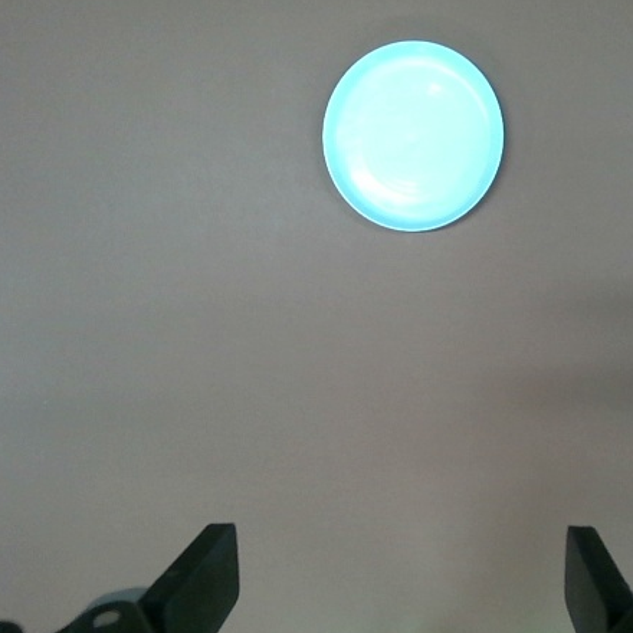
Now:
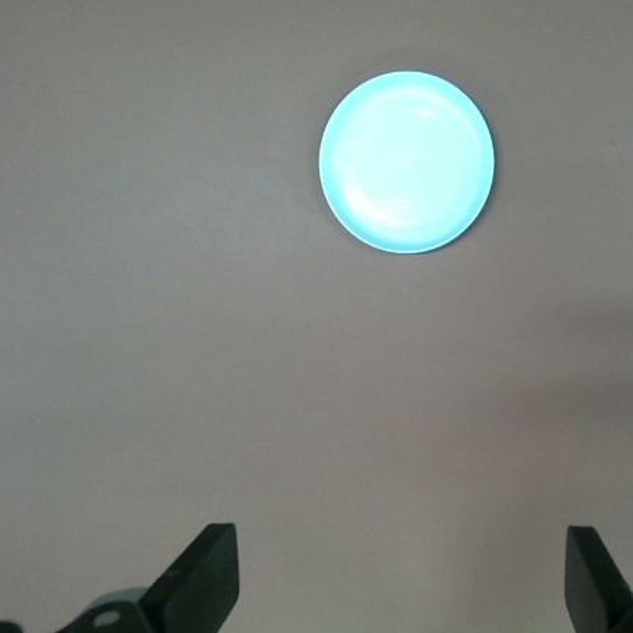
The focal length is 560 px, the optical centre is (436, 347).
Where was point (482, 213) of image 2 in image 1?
[491, 189]
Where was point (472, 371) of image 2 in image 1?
[481, 353]
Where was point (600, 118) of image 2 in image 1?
[615, 89]
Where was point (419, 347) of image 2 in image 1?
[426, 328]
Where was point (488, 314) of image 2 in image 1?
[497, 294]
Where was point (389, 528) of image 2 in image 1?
[396, 512]
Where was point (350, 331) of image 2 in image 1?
[356, 312]
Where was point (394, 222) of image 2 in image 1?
[401, 199]
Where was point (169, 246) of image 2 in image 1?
[170, 226]
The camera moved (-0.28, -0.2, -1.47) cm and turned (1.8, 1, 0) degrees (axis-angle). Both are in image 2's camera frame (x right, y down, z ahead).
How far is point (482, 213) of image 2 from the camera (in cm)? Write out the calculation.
In image 1: (491, 189)
Lens distortion: small
Without the rotation = (491, 189) rotated by (-1.8, -1, 0) degrees = (481, 208)
Disparity in y = 208 − 213 = -5 px, too small to triangulate
Depth ≈ 60.9 cm
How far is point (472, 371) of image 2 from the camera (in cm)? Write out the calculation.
In image 1: (481, 353)
Lens distortion: small
Without the rotation = (481, 353) rotated by (-1.8, -1, 0) degrees = (471, 371)
Disparity in x = 471 − 472 = -1 px, too small to triangulate
Depth ≈ 63.9 cm
